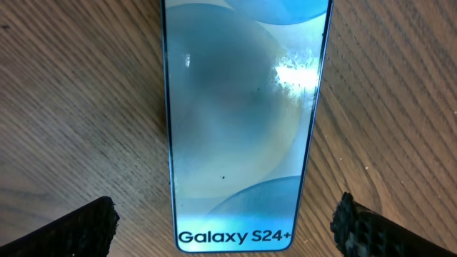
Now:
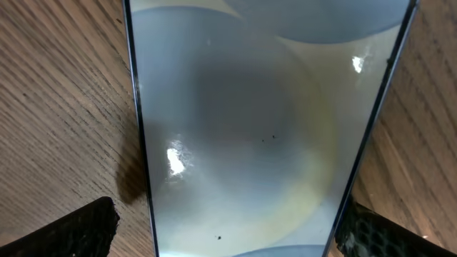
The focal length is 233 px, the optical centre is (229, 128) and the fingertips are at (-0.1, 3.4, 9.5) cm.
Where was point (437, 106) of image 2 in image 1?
[355, 67]
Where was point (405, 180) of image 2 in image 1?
[346, 123]
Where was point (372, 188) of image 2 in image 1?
[325, 130]
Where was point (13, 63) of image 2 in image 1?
[68, 47]
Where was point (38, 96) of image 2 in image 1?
[84, 73]
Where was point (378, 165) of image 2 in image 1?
[327, 112]
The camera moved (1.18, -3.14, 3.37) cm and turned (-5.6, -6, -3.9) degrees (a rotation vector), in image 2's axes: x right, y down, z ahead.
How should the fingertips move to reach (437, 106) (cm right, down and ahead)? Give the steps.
Same point in image 1: (355, 67)
Lens distortion: small
Without the rotation = (355, 67) rotated by (5.6, 6, 3.9) degrees = (398, 47)
Shift in y = 47 - 106 = -59 px
Pixels from centre = 47 - 128 = -81 px
Depth = (focal length * move down - pixels from centre * move ahead) / shift = (233 * (-3.14) - (-81) * 3.37) / (-59) = (-731.62 - (-272.97)) / (-59) = -458.65 / (-59) = 7.8 cm
Right of the camera: about 7.1 cm
Down from the camera: about -0.8 cm
From the fingertips = (right, down, depth) - fingertips = (7.1, -0.8, 7.8) - (-0.1, 3.4, 9.5) = (7.2, -4.2, -1.7) cm
Between the fingers? no
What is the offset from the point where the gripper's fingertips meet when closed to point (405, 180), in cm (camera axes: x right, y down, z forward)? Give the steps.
Same point in image 1: (346, 123)
Lens distortion: small
Without the rotation = (346, 123) rotated by (5.6, 6, 3.9) degrees = (380, 108)
Shift in y = 108 - 180 = -72 px
Pixels from centre = 108 - 128 = -20 px
Depth = (focal length * move down - pixels from centre * move ahead) / shift = (233 * (-3.14) - (-20) * 3.37) / (-72) = (-731.62 - (-67.4)) / (-72) = -664.22 / (-72) = 9.2 cm
Right of the camera = (x - centre x) * depth / focal length = (405 - 229) * 9.2 / 233 = 6.9 cm
Down from the camera = (y - centre y) * depth / focal length = (180 - 128) * 9.2 / 233 = 2.1 cm
From the fingertips = (right, down, depth) - fingertips = (6.9, 2.1, 9.2) - (-0.1, 3.4, 9.5) = (7.0, -1.3, -0.3) cm
Between the fingers? no
